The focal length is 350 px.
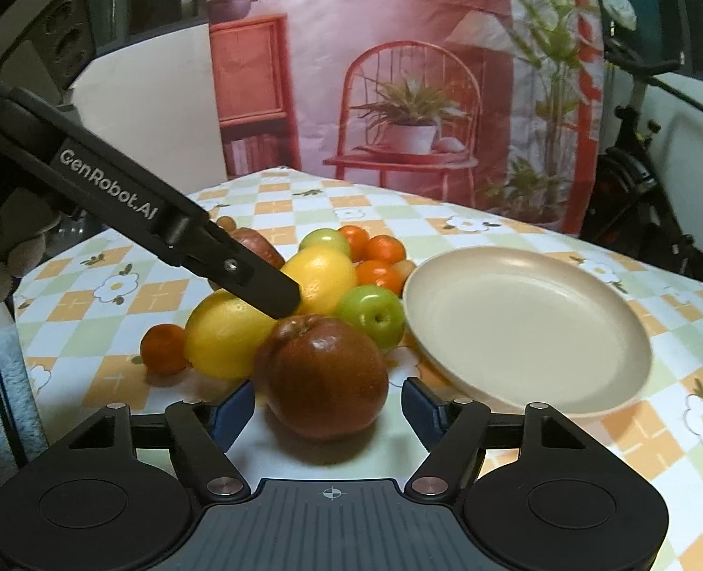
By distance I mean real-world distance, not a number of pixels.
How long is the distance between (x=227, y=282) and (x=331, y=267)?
112mm

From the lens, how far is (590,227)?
113.0 cm

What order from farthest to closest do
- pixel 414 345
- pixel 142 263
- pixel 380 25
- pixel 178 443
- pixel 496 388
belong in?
pixel 380 25
pixel 142 263
pixel 414 345
pixel 496 388
pixel 178 443

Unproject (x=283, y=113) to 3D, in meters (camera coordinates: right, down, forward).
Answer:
(-0.175, -0.463, 0.841)

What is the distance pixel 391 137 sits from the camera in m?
0.914

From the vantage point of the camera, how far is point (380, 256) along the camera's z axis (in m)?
0.304

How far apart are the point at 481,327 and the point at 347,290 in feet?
0.339

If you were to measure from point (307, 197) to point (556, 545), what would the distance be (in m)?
0.527

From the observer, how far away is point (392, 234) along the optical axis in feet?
1.300

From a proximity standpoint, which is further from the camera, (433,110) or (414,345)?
(433,110)

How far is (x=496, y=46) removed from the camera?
0.775 m

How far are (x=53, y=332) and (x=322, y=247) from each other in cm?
27.6

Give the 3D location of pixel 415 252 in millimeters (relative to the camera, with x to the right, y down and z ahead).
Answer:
(66, -35, 358)

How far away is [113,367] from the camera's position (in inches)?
8.28

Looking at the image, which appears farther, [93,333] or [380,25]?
[380,25]

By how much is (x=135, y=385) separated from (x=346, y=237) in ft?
0.720

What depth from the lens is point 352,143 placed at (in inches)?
35.91

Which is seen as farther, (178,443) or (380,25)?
(380,25)

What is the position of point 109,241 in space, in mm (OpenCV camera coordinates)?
(-355, -71, 422)

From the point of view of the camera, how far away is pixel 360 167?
95.1 cm

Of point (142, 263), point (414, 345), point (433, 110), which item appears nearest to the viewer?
point (414, 345)

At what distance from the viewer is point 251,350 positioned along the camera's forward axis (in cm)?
18.7

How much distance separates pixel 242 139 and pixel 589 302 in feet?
2.915
